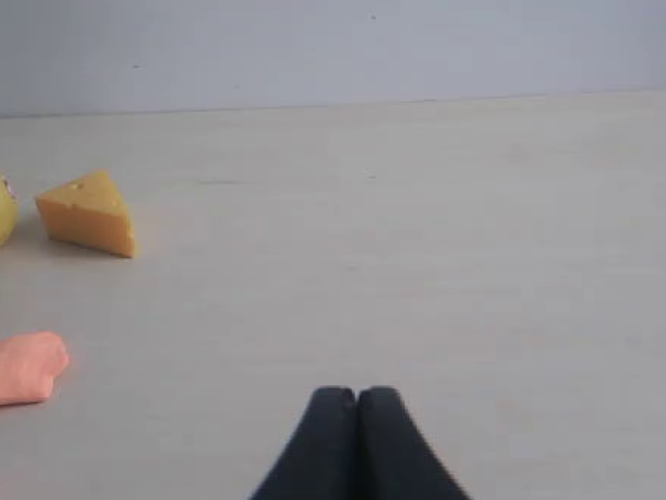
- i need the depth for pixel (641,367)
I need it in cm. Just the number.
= 38.8
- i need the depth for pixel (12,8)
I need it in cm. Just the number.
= 62.6
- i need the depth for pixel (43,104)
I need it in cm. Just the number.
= 67.9
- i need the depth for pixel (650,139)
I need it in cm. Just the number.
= 61.2
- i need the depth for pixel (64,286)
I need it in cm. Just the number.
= 46.1
